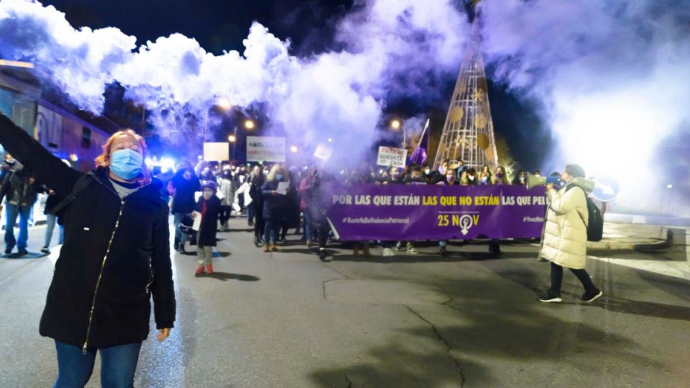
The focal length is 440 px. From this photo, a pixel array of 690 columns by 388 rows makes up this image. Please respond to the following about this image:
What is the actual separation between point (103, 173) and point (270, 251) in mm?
7017

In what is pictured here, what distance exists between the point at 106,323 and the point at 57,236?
32.1ft

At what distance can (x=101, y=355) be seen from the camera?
79.9 inches

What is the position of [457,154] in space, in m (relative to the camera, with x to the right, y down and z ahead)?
(9.46, -3.31, 36.51)

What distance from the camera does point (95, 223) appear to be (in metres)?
2.04

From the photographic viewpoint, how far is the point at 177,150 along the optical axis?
25.6 meters

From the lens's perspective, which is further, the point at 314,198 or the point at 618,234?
the point at 618,234

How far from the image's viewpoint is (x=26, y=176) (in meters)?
7.44

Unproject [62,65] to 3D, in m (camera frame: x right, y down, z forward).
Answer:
(-5.98, -2.73, 9.25)

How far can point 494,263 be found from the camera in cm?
855

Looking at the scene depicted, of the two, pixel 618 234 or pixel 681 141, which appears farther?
pixel 681 141

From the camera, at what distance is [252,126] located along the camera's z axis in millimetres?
18883

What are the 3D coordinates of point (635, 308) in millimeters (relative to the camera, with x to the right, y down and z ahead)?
(3746, 1477, 5605)

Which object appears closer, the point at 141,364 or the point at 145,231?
the point at 145,231

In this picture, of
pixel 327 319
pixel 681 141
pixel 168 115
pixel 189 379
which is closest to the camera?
pixel 189 379

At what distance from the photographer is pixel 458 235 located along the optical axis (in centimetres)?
914

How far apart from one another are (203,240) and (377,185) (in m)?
3.65

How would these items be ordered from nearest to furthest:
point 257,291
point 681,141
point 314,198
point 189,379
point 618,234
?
point 189,379
point 257,291
point 314,198
point 618,234
point 681,141

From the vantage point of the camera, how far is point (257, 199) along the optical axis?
32.8 ft

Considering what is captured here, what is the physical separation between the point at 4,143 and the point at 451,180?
10.1 metres

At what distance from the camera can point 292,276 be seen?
6.85m

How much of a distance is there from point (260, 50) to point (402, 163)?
18.2ft

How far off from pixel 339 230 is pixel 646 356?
550 cm
